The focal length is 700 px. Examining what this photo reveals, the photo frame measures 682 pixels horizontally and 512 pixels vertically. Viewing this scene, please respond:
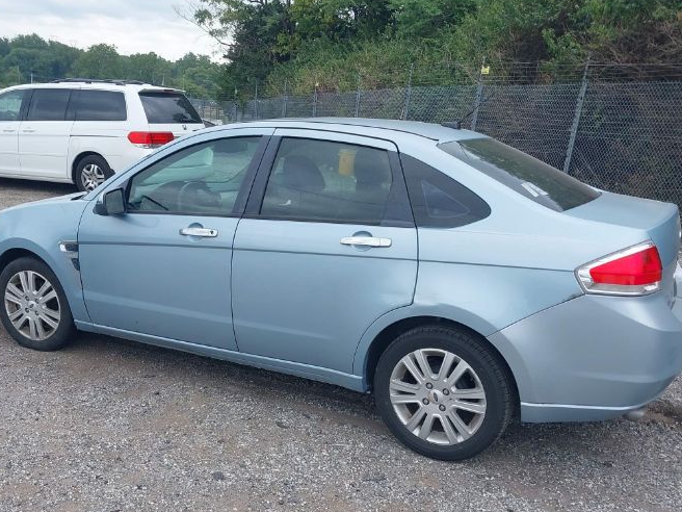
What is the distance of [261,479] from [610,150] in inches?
369

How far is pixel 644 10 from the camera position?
35.3 ft

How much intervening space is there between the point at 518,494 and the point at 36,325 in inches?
135

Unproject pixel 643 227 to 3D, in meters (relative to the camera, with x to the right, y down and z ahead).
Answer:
(1.44, -0.13, 3.40)

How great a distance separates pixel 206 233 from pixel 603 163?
28.9 ft

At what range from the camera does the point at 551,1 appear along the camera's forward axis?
13.4 meters

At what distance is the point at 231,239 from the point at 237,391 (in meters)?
1.03

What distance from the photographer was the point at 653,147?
1056 cm

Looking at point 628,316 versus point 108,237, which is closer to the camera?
point 628,316

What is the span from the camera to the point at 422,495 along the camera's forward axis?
331 cm

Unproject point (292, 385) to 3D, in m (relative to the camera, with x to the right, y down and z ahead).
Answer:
(-0.32, 0.85, 4.56)

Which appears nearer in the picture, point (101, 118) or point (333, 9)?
point (101, 118)

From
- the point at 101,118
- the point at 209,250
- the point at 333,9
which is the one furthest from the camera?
the point at 333,9

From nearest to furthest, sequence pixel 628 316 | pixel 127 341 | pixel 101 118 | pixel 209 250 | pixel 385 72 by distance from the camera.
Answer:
1. pixel 628 316
2. pixel 209 250
3. pixel 127 341
4. pixel 101 118
5. pixel 385 72

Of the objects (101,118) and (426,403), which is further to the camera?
(101,118)

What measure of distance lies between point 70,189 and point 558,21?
31.7 ft

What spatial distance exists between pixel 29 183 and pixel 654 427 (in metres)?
12.1

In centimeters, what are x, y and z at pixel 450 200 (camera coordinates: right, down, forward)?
(56, -28, 358)

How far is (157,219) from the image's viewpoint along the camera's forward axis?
14.2 ft

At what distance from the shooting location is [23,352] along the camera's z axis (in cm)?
488

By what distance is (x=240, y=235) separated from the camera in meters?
3.99

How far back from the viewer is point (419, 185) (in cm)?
367

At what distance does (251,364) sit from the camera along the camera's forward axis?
13.7 feet
